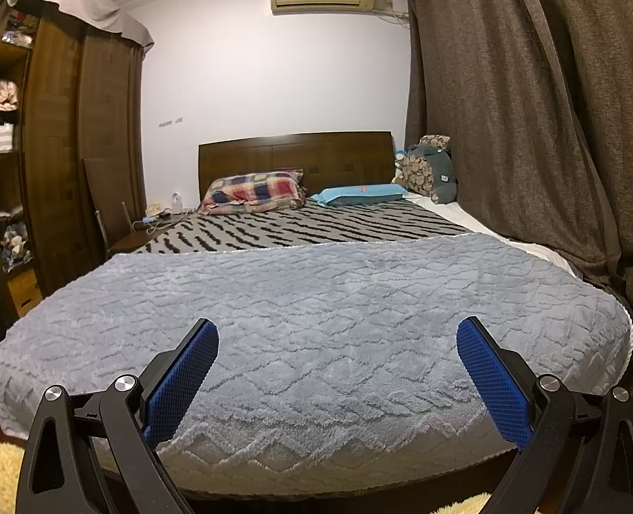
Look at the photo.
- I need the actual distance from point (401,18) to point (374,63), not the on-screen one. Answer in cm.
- 50.7 centimetres.
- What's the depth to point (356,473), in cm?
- 31.2 centimetres.
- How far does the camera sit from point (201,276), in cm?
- 77.7 centimetres.
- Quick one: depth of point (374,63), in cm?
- 187.1 centimetres.
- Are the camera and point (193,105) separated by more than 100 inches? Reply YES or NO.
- NO.
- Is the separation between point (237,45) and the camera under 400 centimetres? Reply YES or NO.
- YES.
